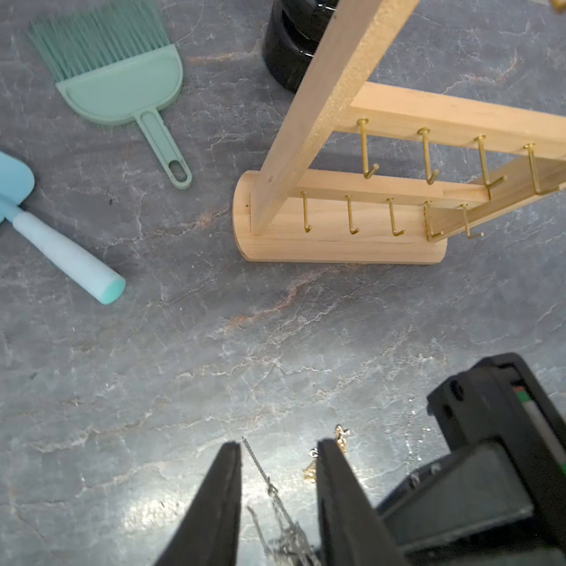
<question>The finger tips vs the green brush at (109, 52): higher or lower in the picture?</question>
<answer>lower</answer>
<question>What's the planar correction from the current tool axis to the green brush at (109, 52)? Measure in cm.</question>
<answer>16.2 cm to the left / 13.4 cm up</answer>
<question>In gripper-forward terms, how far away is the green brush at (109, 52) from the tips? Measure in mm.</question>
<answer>315 mm</answer>
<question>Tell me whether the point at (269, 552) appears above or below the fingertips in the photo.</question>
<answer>below</answer>
